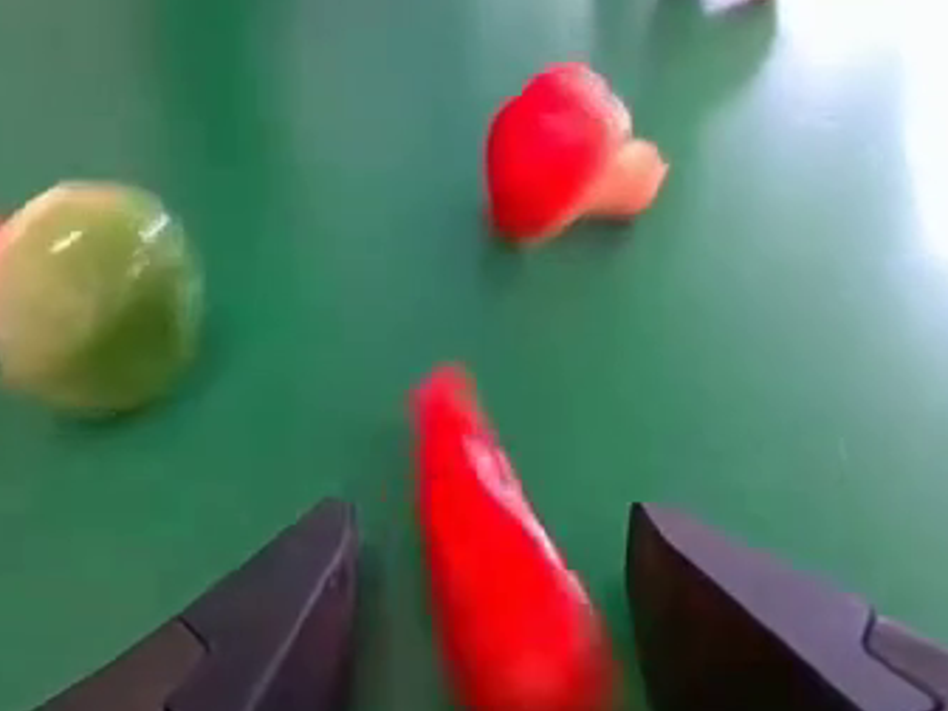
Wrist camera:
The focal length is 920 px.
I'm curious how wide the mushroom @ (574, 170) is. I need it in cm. 2.9 centimeters
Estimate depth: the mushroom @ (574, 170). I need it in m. 0.150 meters
